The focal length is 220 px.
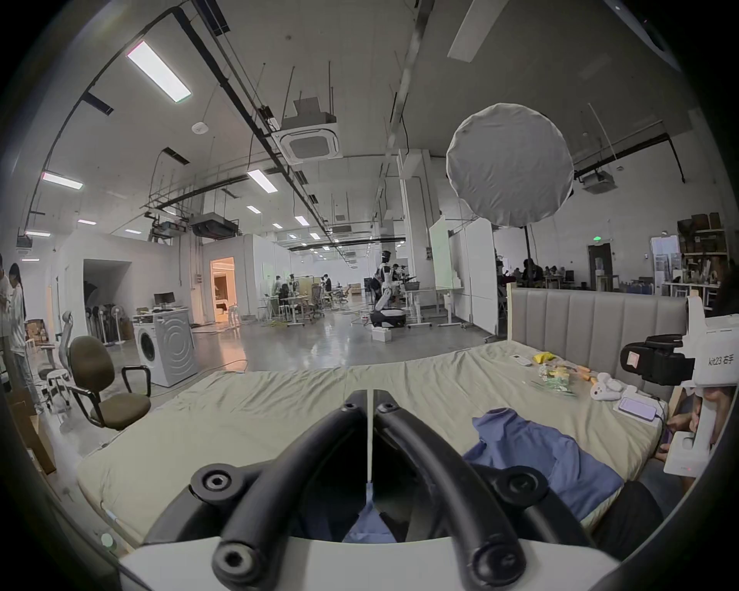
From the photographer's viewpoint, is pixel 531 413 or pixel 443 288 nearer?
pixel 531 413

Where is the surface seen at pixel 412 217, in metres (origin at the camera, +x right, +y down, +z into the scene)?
(1.259, -2.368, 6.201)

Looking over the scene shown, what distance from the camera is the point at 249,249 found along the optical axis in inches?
260.92

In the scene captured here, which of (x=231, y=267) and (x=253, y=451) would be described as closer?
(x=253, y=451)

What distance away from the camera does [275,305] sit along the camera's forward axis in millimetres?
6677

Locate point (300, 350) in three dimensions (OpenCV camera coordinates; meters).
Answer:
(-1.106, 0.871, 3.336)

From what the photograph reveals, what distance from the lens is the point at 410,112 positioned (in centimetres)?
414.9

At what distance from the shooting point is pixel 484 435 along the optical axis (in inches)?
19.09

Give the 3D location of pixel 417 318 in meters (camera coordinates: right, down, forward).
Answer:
(1.012, 0.480, 4.617)

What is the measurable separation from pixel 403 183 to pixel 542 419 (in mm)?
6953

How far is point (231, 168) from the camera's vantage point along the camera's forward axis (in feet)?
16.889

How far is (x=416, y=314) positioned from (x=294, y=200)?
19.090 feet

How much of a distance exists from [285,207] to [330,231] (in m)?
2.005

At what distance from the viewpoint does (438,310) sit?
17.494 ft

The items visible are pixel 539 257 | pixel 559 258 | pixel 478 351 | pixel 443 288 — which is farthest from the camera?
pixel 539 257

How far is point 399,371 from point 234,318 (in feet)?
21.131

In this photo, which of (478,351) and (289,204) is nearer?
(478,351)

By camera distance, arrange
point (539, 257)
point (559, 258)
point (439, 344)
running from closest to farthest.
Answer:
1. point (439, 344)
2. point (559, 258)
3. point (539, 257)

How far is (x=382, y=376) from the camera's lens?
40.69 inches

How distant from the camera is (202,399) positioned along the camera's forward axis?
0.763 m

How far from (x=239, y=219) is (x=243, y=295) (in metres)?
2.942

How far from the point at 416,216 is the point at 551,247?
19.955ft

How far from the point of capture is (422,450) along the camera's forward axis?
0.062 m
